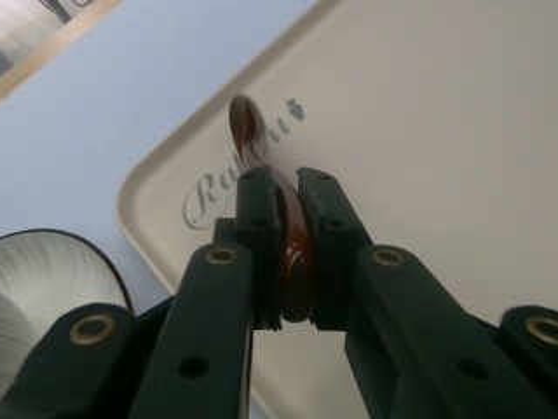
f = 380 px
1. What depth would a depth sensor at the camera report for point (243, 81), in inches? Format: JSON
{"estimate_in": 10.0}
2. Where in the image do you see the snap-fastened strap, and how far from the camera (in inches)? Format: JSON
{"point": null, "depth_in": null}
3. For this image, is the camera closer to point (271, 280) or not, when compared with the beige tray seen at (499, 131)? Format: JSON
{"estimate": true}
